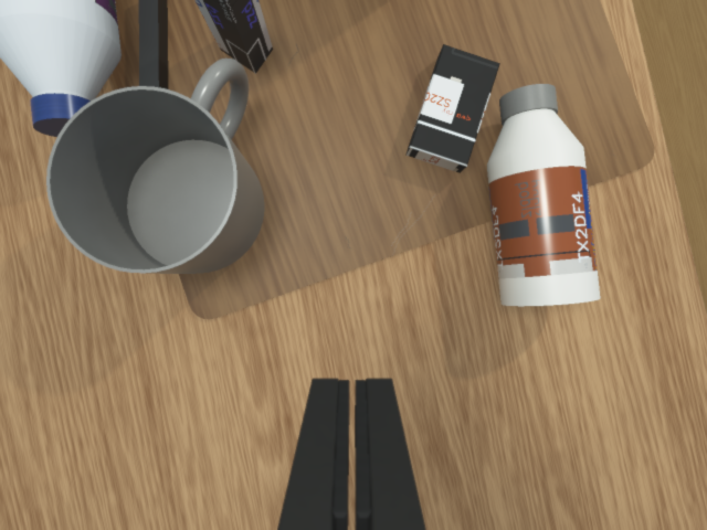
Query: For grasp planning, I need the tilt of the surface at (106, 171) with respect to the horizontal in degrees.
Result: 89
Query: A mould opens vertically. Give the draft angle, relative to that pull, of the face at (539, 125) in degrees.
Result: 60
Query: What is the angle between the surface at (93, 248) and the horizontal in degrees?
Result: 89
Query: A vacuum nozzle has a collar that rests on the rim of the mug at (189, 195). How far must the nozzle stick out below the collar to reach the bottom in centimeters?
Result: 7
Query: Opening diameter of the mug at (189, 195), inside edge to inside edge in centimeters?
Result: 8
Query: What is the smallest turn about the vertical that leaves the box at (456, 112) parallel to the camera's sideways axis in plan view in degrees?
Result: 72
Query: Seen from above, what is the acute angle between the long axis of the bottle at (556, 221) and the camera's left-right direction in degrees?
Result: 85
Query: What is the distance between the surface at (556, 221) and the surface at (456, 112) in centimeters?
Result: 9
